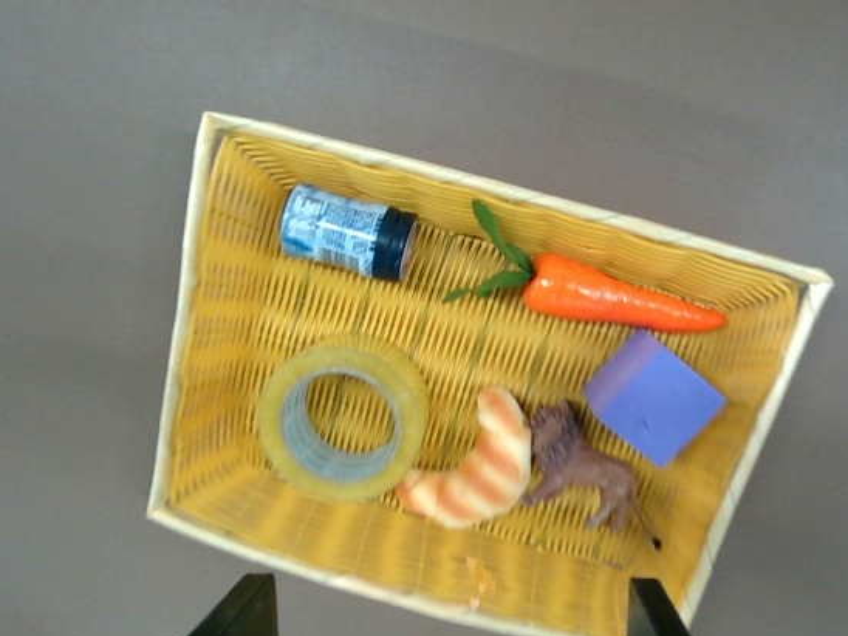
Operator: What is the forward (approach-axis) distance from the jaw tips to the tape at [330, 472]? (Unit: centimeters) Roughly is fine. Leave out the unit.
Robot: 26
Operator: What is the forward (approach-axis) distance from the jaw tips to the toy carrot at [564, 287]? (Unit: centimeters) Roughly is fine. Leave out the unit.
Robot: 24
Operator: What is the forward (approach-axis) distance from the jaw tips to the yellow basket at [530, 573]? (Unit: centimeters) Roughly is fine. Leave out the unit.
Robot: 27
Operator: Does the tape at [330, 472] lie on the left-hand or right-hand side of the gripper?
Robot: left
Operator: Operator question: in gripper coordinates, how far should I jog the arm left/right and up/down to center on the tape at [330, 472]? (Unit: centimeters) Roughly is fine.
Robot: 10 to the left, then 4 down
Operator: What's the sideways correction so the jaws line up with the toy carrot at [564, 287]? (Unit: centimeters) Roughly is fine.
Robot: 6 to the right
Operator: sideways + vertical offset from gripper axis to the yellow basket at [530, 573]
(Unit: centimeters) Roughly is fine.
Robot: 4 to the right, then 12 down
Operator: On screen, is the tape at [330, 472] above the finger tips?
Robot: yes
